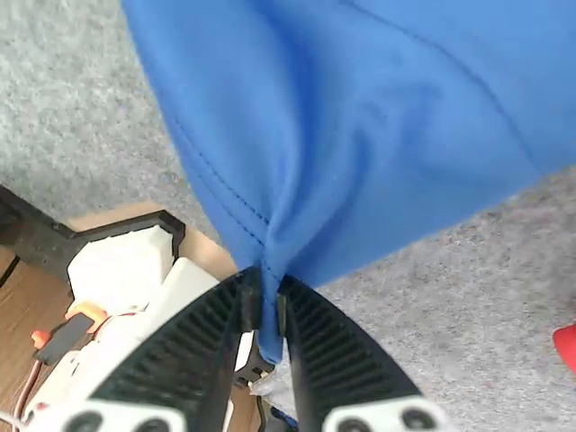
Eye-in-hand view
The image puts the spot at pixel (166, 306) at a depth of 0.194 metres.
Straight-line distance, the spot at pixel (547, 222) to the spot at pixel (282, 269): 0.113 metres.
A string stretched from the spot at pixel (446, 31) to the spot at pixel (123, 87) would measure 0.125 metres.
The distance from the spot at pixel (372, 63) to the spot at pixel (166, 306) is 0.141 metres.
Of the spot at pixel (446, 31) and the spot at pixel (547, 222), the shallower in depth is the spot at pixel (446, 31).
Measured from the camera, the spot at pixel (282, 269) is 0.153 metres away.
